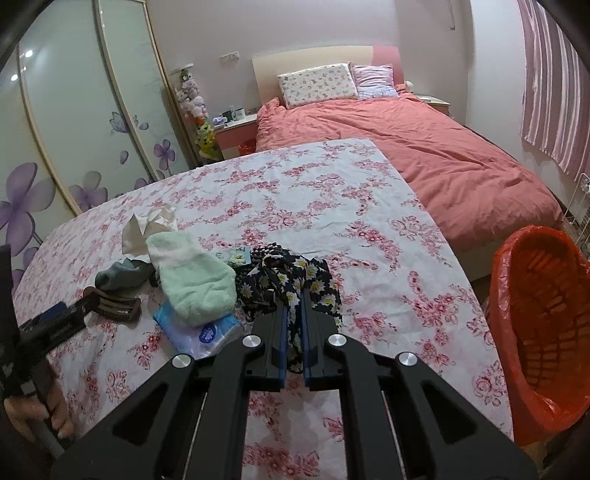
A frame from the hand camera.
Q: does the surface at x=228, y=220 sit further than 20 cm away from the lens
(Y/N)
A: Y.
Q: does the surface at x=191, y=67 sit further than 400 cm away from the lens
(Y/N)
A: N.
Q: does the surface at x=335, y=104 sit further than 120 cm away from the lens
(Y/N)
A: Y.
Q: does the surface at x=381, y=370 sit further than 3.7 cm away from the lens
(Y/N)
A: Y.
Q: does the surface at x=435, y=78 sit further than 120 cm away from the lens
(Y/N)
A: Y.
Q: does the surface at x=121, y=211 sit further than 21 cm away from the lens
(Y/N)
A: Y.
